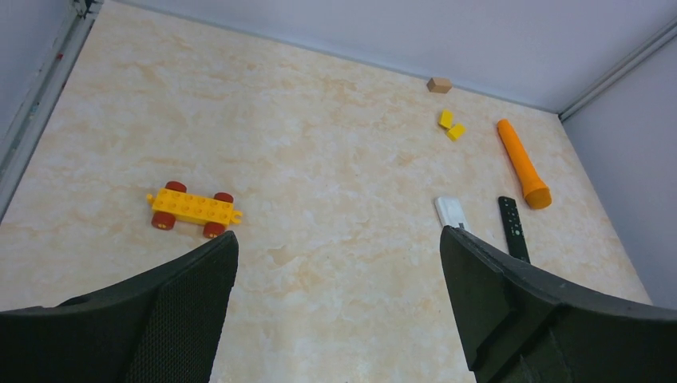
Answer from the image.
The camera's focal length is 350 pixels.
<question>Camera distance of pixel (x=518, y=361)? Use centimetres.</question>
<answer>8.7 cm</answer>
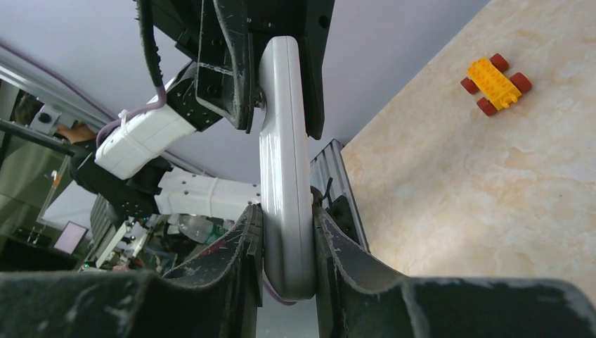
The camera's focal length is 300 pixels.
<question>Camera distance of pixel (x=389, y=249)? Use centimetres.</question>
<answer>46.1 cm</answer>
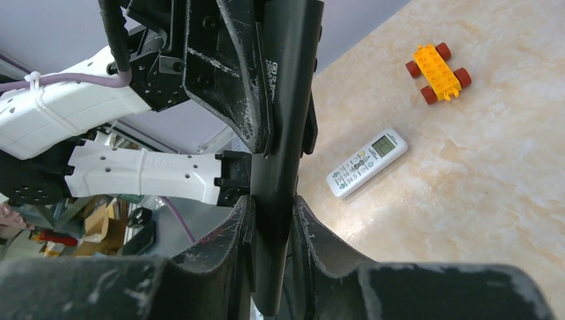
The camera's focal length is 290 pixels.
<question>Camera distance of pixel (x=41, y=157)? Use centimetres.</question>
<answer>33.9 cm</answer>
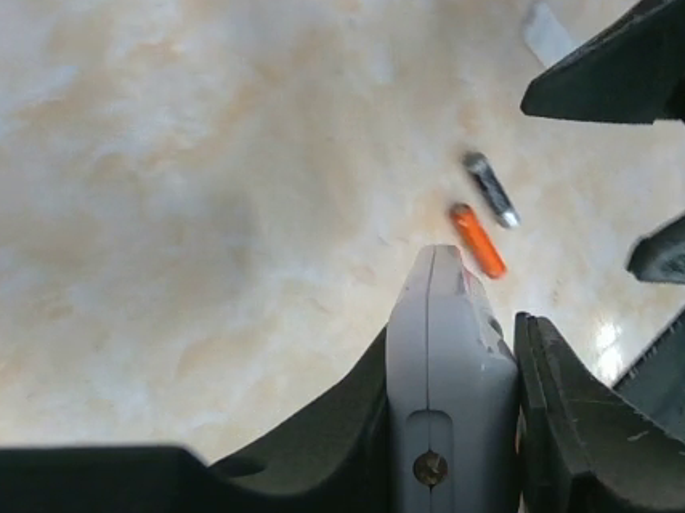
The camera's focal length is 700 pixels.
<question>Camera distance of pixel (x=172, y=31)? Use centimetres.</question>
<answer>23.3 cm</answer>
